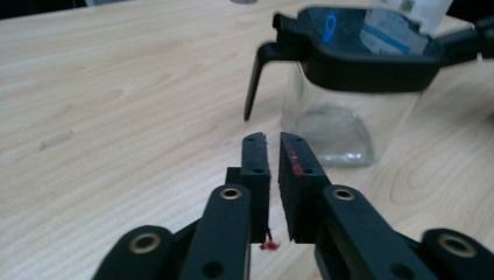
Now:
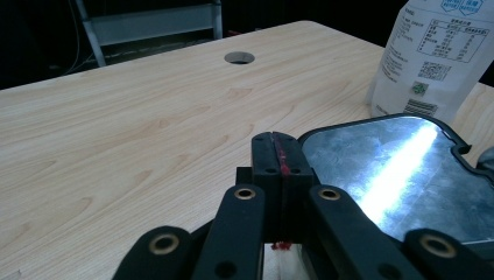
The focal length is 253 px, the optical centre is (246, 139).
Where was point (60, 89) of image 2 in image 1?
[78, 18]
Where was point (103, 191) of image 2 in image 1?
[130, 87]
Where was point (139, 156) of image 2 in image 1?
[158, 65]
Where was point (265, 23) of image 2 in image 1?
out of view
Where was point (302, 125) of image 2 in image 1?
hidden
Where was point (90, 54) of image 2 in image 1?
hidden
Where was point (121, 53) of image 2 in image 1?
hidden
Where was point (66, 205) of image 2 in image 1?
[101, 95]
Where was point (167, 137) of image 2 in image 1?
[182, 53]
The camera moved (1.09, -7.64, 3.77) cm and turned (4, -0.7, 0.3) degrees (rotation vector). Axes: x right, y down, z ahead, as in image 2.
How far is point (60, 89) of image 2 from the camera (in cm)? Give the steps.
Same point in image 1: (78, 18)
Lens distortion: small
Without the rotation = (78, 18) rotated by (-4, 0.7, -0.3) degrees = (87, 41)
Shift in y = 41 − 89 = -48 px
Pixels from centre = 41 − 139 = -98 px
Depth = (focal length × move down − pixels from centre × move ahead) ÷ shift = (253 × (-7.64) − (-98) × 3.77) ÷ (-48) = (-1932.92 − (-369.46)) ÷ (-48) = -1563.46 ÷ (-48) = 32.6 cm
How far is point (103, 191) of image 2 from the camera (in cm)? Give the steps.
Same point in image 1: (130, 87)
Lens distortion: small
Without the rotation = (130, 87) rotated by (-4, 0.7, -0.3) degrees = (135, 106)
Shift in y = 106 − 191 = -85 px
Pixels from centre = 106 − 139 = -33 px
Depth = (focal length × move down − pixels from centre × move ahead) ÷ shift = (253 × (-7.64) − (-33) × 3.77) ÷ (-85) = (-1932.92 − (-124.41)) ÷ (-85) = -1808.51 ÷ (-85) = 21.3 cm
